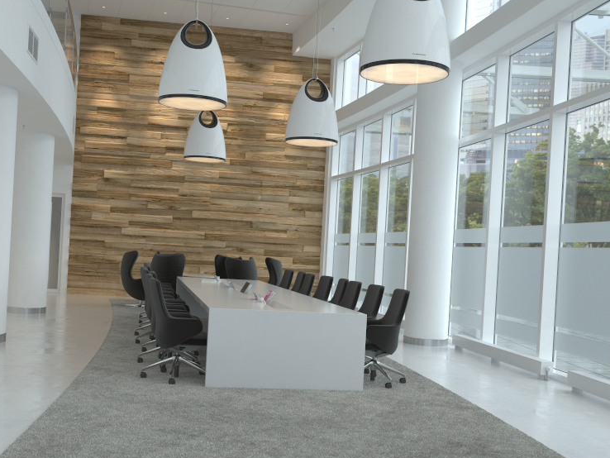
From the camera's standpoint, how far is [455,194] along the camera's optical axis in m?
11.3

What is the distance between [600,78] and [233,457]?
20.2 feet

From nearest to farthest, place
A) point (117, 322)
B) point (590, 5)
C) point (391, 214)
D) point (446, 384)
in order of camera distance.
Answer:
1. point (446, 384)
2. point (590, 5)
3. point (117, 322)
4. point (391, 214)

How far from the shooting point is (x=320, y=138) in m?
11.7

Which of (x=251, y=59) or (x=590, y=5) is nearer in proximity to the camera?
(x=590, y=5)

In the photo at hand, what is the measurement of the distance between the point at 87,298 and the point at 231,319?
10291mm

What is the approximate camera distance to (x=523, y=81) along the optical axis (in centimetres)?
1014

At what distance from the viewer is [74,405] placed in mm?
5539

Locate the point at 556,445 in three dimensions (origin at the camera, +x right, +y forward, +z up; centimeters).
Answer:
(182, 538, -157)

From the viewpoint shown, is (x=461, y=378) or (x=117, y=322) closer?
(x=461, y=378)

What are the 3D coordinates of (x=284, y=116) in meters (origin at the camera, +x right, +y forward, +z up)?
(-0.51, 18.27, 2.79)

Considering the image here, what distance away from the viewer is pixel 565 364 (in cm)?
861

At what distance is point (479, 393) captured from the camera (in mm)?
7278

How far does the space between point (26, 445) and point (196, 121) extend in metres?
11.0

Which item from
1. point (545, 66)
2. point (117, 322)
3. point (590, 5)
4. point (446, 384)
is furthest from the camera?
point (117, 322)

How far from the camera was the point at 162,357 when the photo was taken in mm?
7550

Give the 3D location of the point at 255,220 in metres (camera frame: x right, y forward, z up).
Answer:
(-1.22, 18.07, 0.21)

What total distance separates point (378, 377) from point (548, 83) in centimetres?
442

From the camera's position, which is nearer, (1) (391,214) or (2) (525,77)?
(2) (525,77)

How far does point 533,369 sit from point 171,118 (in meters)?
11.8

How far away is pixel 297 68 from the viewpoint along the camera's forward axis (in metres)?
18.4

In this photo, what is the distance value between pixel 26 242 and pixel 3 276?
365 centimetres

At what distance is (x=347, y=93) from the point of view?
1791 cm
